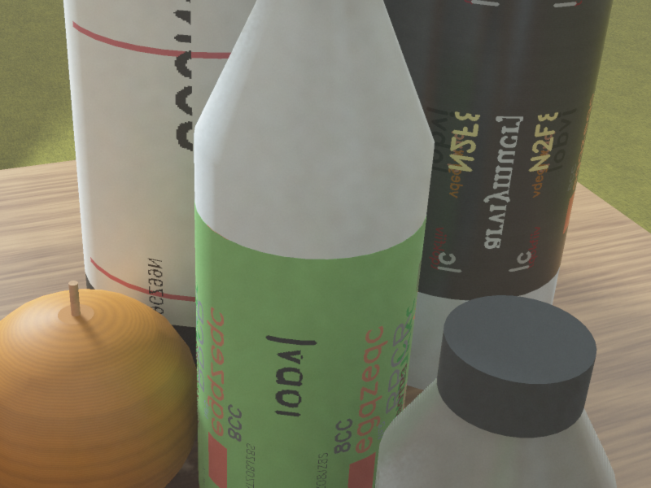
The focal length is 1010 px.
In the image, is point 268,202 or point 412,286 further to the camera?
point 412,286

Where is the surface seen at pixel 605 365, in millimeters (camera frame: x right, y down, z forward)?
(105, 46, 379)

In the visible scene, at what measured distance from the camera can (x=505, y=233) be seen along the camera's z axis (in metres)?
0.33

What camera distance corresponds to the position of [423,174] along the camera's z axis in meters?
0.23

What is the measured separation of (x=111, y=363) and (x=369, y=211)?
0.293 ft

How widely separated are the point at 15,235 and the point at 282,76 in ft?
0.84

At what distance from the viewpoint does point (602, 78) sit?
252.0 cm

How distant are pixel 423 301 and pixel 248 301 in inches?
4.63

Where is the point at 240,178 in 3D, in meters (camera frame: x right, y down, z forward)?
(-0.019, -0.014, 0.223)

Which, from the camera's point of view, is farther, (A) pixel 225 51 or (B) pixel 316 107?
(A) pixel 225 51

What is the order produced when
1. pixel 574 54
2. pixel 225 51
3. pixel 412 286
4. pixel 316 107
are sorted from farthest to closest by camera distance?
pixel 574 54 > pixel 225 51 > pixel 412 286 > pixel 316 107

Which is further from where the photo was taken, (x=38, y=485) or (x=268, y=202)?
(x=38, y=485)

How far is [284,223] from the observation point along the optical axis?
0.733ft

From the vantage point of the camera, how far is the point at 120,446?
0.27 metres

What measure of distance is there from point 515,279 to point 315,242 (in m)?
0.13

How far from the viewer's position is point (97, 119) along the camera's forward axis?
295 mm

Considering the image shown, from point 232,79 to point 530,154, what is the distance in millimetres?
123

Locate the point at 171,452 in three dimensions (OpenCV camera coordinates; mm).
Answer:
(-43, 58, 280)

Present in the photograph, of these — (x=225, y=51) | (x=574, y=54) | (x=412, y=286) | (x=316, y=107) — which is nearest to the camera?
(x=316, y=107)

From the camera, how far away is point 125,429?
0.874ft

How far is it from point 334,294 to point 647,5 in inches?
123.24

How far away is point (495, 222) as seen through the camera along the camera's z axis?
0.32m

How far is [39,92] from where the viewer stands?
2.25 metres
